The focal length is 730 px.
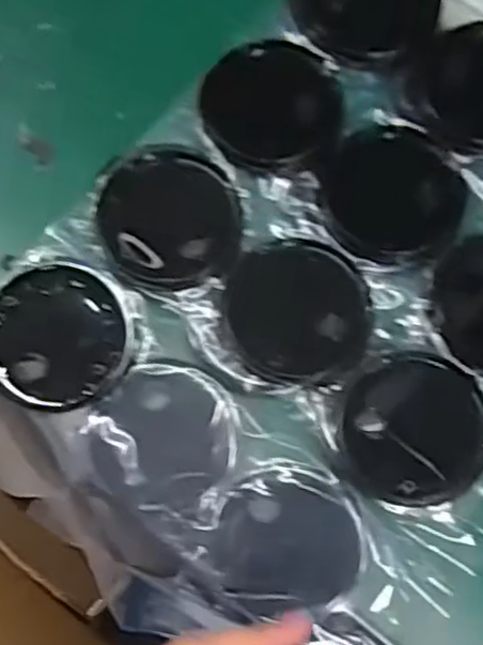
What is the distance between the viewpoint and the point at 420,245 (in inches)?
15.81

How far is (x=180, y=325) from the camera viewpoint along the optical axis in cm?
38.6

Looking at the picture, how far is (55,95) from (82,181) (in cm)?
5.2

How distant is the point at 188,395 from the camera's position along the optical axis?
369 mm

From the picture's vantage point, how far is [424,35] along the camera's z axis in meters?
0.446

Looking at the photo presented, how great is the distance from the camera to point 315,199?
0.412m

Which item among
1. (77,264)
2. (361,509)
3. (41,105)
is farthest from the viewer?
(41,105)

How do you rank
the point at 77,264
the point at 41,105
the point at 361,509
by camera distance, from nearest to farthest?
the point at 361,509
the point at 77,264
the point at 41,105

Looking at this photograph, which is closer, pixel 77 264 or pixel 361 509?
pixel 361 509

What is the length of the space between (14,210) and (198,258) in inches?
4.33

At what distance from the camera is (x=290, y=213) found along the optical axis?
408 millimetres

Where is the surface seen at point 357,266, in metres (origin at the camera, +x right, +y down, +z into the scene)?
(0.061, -0.027, 0.397)

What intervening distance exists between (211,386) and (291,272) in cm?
7.6

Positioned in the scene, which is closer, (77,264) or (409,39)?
(77,264)

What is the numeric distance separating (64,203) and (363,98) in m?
0.177

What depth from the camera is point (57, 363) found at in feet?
1.237

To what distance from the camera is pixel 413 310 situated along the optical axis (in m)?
0.392

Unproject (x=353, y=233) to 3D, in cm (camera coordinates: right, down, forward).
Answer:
(5.9, -4.5, 40.5)

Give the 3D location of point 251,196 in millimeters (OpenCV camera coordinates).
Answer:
(5, -65, 409)

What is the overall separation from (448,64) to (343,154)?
8.3 centimetres

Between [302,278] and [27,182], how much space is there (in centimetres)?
16.5

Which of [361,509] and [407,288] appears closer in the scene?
[361,509]

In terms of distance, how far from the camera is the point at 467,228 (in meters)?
0.405
